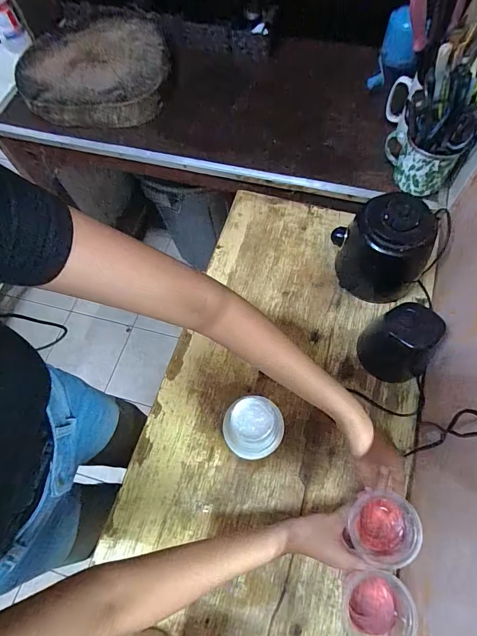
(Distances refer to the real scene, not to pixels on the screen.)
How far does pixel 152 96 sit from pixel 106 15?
289mm

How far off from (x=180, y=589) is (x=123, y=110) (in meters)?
0.897

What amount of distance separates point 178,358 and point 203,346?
0.050 meters

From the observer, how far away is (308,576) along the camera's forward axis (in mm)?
507

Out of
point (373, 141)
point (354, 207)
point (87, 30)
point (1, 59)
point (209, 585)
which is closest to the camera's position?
point (209, 585)

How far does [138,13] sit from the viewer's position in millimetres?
898

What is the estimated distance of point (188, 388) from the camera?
635 mm

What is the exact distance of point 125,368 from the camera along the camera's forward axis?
141.2 cm

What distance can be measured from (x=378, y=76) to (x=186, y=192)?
22.10 inches

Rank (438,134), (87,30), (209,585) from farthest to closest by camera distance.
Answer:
(87,30) > (438,134) > (209,585)

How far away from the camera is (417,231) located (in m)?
0.553

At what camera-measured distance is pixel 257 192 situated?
80.4cm

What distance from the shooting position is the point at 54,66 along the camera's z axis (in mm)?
859

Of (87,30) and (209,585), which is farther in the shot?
(87,30)

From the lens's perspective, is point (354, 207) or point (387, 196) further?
point (354, 207)

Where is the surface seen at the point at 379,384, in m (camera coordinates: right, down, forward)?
(0.250, 0.118, 0.618)

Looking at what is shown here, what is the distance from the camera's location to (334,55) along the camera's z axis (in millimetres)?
938

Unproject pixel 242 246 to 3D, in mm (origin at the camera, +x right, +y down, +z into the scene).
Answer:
(9, -148, 747)

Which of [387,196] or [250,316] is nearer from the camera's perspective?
[250,316]

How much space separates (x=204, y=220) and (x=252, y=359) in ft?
2.715

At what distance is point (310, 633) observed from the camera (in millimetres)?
478

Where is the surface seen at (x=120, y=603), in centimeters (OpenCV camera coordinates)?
(-11.4, 27.8, 34.1)

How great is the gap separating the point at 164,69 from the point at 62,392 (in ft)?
2.489
